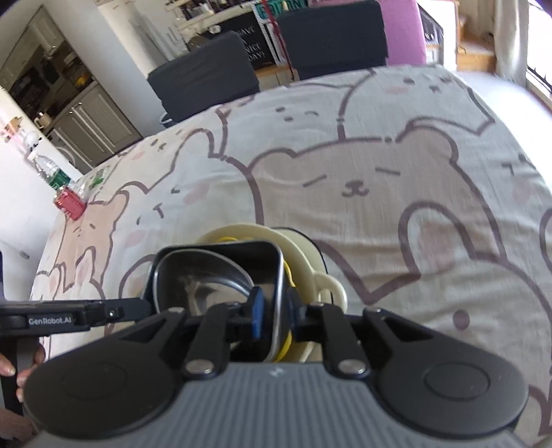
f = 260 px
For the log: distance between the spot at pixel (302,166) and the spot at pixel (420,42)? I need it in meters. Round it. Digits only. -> 1.79
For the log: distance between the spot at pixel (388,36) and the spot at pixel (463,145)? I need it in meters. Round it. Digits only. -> 1.59
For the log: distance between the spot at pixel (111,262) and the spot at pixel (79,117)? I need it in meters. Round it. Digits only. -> 2.54
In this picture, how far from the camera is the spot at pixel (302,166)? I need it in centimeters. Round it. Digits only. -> 37
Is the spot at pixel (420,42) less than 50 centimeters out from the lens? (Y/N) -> N.
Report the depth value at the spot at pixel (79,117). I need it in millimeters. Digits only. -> 1838
